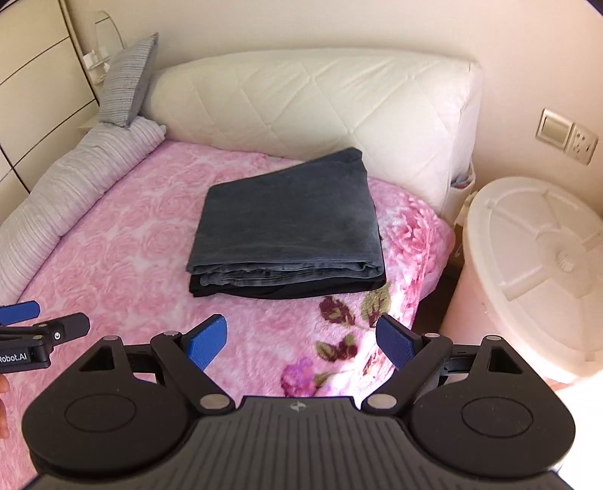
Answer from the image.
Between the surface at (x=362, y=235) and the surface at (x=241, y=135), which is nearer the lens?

The surface at (x=362, y=235).

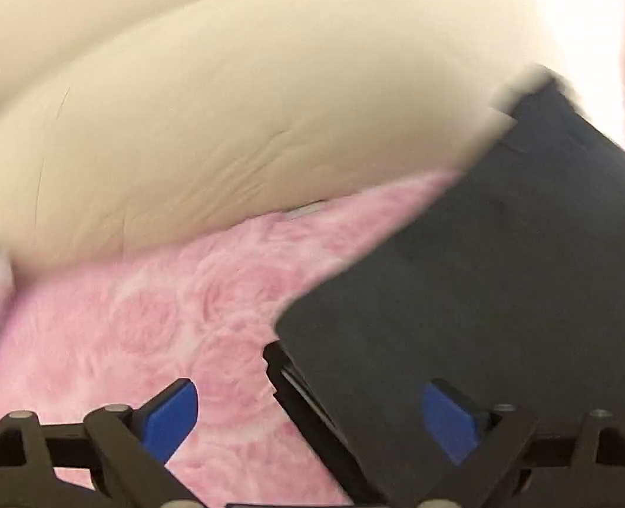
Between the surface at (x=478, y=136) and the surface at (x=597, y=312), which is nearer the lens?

The surface at (x=597, y=312).

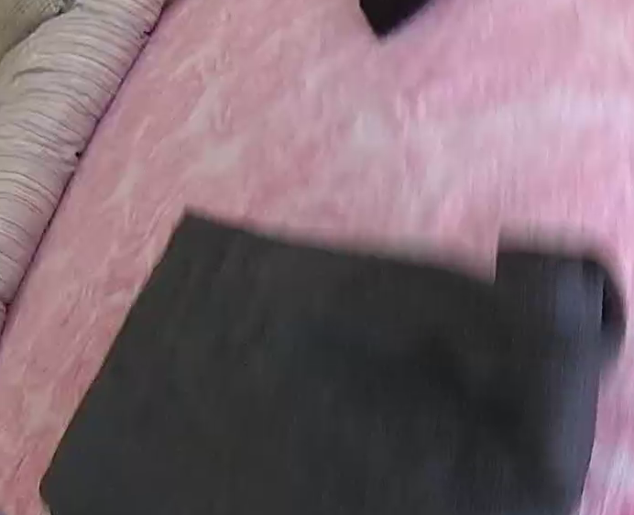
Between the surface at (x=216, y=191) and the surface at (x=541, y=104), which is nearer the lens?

The surface at (x=541, y=104).

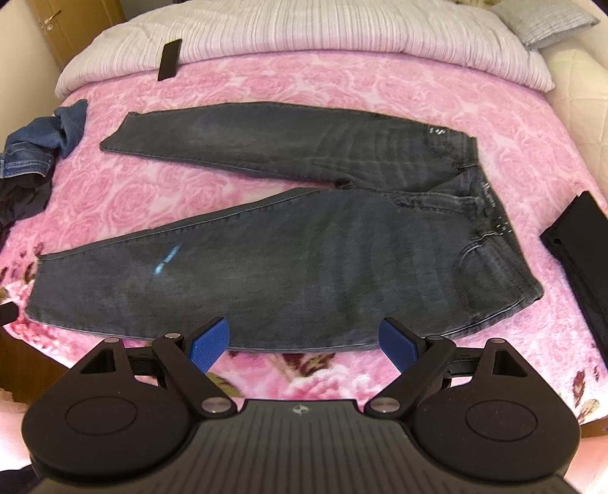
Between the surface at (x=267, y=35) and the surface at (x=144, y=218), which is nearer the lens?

The surface at (x=144, y=218).

